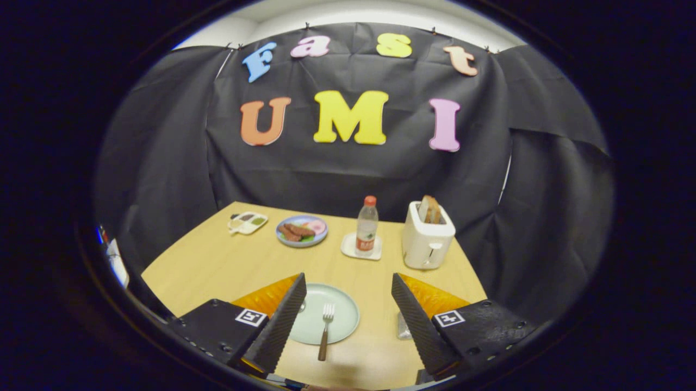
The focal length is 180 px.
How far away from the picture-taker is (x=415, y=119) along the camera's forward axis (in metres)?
0.718

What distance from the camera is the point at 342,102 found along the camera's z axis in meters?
0.725

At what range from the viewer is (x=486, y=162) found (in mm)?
693

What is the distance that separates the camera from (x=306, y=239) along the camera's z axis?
601mm

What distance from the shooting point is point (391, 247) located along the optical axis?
60.1 cm

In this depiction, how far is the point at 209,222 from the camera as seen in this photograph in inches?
25.19

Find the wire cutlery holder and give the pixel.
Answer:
(403,327)

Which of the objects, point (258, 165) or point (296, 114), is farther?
point (258, 165)

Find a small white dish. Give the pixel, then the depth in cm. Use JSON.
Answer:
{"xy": [248, 222], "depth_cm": 64.9}

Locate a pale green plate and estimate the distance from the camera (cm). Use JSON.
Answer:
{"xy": [341, 308], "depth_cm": 33.7}

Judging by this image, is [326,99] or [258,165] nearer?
[326,99]

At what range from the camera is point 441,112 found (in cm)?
67.5

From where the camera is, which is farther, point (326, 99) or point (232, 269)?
point (326, 99)

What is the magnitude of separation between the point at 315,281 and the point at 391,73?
1.063 m

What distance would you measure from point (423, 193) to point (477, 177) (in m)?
0.322

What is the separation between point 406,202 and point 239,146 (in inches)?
39.77

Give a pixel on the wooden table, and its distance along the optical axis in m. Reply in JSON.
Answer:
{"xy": [217, 266], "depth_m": 0.401}

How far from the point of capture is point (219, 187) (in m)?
0.903

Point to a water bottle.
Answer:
[367,227]

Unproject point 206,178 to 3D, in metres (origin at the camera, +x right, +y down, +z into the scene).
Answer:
(-0.946, -0.152, 0.824)

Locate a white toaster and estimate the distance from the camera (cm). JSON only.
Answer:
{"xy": [427, 241], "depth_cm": 43.4}

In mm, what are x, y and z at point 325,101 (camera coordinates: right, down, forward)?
(-137, -548, 729)

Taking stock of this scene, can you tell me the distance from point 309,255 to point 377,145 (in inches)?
24.16
